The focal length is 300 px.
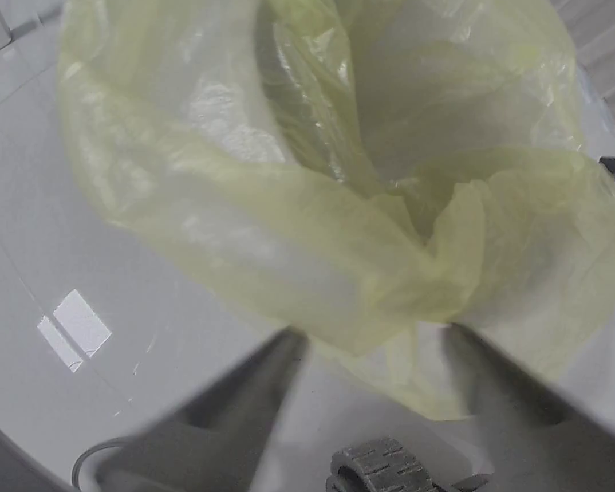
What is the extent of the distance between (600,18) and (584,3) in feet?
0.276

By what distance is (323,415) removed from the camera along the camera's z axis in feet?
1.053

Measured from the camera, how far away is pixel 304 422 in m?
0.314

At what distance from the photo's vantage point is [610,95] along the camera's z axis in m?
0.686

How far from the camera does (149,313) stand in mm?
287

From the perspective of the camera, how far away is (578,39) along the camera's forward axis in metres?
0.645

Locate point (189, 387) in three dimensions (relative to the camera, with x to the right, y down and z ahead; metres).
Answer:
(-0.118, 0.141, 0.286)

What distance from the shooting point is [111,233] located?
0.283 meters

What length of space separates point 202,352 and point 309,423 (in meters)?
0.135

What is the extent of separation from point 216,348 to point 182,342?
0.107 ft

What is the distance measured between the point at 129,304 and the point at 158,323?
0.108 ft

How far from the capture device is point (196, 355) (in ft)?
0.965

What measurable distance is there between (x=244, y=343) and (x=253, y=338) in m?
0.011

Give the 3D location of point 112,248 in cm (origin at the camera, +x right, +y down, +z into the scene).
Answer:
(-19.6, 1.1, 28.2)

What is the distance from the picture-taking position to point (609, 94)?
68.7 centimetres

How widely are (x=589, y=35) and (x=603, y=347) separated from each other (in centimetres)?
109.9

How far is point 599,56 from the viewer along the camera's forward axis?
2.049 feet

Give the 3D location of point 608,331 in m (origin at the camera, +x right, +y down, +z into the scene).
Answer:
(0.747, 0.276, 0.532)
